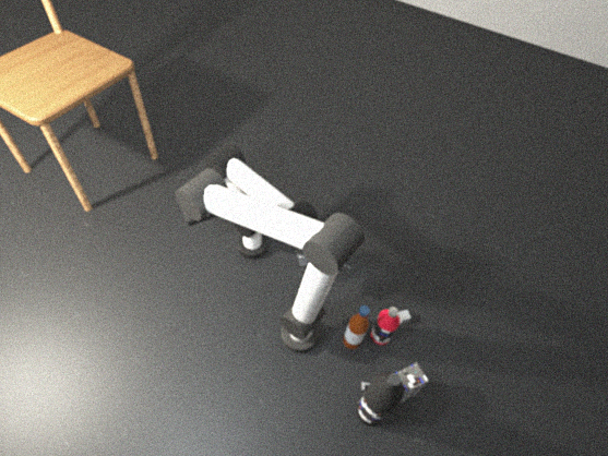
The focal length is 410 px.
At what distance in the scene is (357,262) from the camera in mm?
1616

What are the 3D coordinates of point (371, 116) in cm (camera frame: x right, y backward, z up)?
(35.4, -219.1, 58.6)

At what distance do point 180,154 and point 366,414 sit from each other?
1.365 meters

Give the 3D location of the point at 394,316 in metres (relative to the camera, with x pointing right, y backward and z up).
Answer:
(0.281, -1.289, -0.277)

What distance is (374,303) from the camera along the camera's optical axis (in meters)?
1.509

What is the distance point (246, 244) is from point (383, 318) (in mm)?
580

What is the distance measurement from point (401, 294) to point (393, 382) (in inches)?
21.72

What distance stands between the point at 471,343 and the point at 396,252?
0.425 meters

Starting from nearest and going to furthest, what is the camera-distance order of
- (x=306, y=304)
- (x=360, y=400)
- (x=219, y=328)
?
(x=306, y=304), (x=360, y=400), (x=219, y=328)

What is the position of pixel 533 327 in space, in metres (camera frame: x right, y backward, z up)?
(0.820, -1.498, -0.358)

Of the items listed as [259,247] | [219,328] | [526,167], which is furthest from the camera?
[526,167]

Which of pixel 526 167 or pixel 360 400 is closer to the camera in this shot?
pixel 360 400

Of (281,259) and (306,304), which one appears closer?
(306,304)

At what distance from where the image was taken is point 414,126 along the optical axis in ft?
7.103

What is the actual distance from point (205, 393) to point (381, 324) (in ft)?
1.940

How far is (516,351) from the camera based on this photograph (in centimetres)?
143.6

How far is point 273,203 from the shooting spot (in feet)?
4.198

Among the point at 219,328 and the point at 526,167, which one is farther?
the point at 526,167

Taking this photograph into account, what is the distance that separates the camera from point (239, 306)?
4.800ft

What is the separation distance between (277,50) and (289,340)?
73.29 inches

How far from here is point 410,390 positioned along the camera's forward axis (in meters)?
1.186

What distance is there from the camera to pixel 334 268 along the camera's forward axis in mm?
897

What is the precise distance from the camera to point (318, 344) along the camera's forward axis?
4.587 feet
